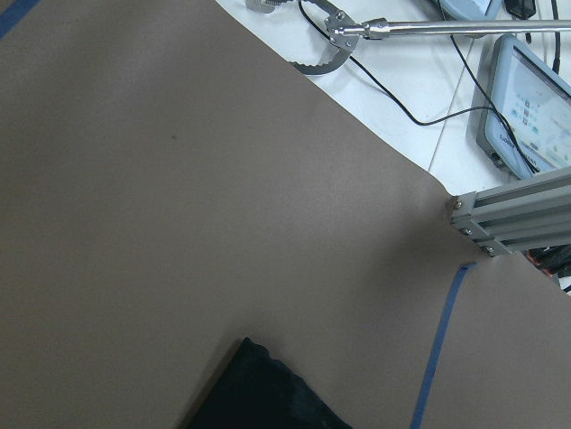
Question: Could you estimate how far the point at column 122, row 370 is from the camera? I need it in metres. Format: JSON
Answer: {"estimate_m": 0.250}

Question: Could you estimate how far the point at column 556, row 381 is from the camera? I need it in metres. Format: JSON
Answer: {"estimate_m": 0.431}

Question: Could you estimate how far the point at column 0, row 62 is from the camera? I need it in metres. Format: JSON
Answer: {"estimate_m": 0.252}

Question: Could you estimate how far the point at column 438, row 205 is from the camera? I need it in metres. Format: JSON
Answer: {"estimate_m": 0.399}

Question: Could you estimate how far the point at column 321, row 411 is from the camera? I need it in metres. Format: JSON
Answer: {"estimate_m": 0.299}

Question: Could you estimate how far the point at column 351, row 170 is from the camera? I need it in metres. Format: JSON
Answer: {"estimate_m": 0.360}

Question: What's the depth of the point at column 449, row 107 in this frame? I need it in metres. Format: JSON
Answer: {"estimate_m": 0.598}

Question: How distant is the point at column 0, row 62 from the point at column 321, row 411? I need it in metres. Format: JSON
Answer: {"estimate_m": 0.308}

